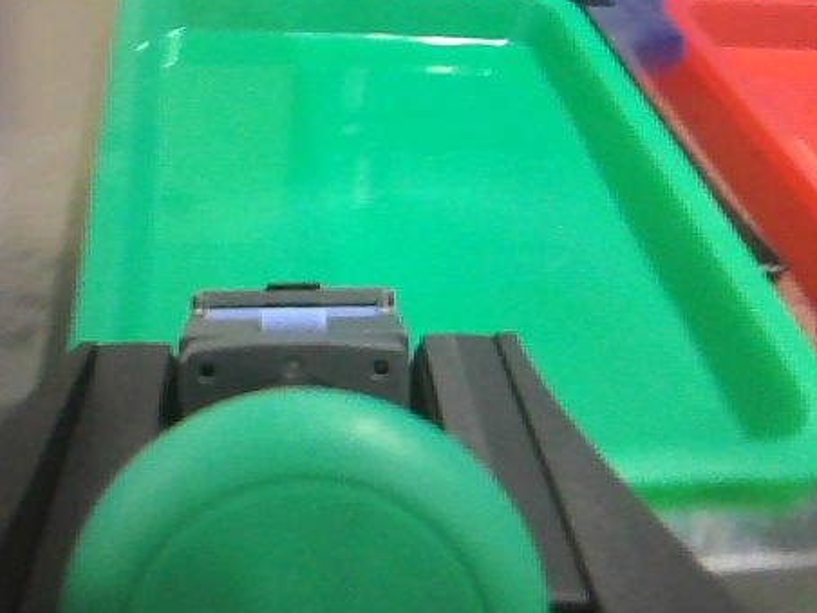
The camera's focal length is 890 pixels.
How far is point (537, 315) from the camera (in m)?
0.363
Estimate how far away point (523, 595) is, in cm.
7.1
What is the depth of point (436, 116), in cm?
47.1
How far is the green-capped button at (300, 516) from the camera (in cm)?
7.6
